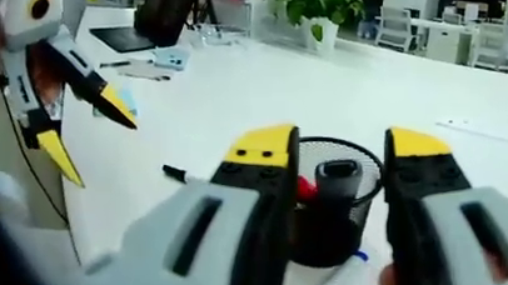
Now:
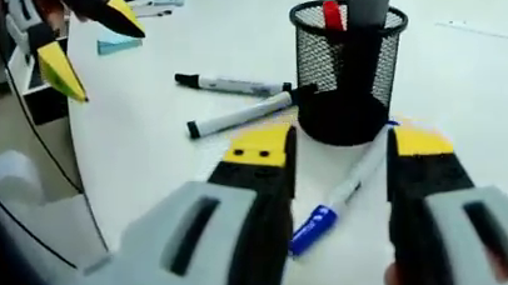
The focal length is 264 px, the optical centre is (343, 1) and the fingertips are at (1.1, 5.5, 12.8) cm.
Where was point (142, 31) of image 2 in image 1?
[133, 124]
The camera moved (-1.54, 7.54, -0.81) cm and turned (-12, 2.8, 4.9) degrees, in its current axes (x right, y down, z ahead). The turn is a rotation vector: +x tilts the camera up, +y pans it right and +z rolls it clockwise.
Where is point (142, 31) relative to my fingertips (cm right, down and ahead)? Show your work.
Match in image 1: (133, 124)
Lens distortion: too large to triangulate
Estimated depth ~ 19.2 cm
Right of the camera ~ -18.9 cm
Down from the camera ~ 2.8 cm
Offset = (right, down, depth) - fingertips = (-18.9, 2.8, 19.2) - (1.1, 5.5, 12.8) = (-20.0, -2.7, 6.4) cm
Would closing now pinch that exact spot? no
